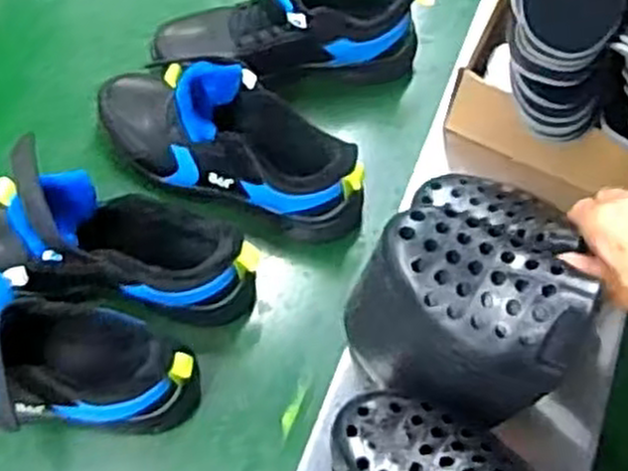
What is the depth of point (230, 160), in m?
0.712
